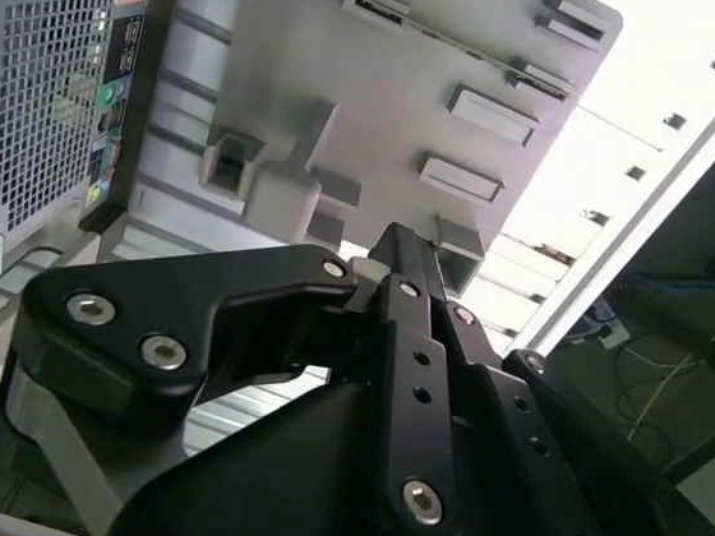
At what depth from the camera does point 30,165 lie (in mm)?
250

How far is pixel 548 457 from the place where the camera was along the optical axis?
3.24 inches

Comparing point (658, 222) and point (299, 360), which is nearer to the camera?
point (299, 360)

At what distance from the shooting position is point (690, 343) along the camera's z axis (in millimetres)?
1376

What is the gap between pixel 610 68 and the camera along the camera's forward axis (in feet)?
1.041

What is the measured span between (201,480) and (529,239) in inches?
14.05

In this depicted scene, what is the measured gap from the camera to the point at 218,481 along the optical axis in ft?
0.206

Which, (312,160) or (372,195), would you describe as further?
(372,195)

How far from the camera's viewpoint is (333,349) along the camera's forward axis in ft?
0.377

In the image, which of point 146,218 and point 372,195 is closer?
point 372,195

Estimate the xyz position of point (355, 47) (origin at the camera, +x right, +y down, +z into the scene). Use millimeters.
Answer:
(-1, -135, 313)

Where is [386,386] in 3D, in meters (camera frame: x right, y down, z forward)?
(0.005, 0.020, 0.083)

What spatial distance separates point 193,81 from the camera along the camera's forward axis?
33.7 centimetres

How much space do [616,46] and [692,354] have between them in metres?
1.396

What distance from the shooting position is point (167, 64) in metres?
0.332

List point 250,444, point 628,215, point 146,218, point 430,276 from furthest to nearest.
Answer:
1. point 146,218
2. point 628,215
3. point 430,276
4. point 250,444

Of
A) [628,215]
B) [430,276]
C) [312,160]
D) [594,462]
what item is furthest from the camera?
[628,215]

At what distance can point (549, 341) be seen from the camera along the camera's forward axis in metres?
0.427

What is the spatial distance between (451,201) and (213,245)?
0.187 meters

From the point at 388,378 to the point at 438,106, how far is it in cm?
27.5

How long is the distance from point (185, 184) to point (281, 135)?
3.37 inches

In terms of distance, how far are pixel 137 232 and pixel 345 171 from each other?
174mm

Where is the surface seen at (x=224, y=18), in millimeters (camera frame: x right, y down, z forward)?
(-83, -155, 317)
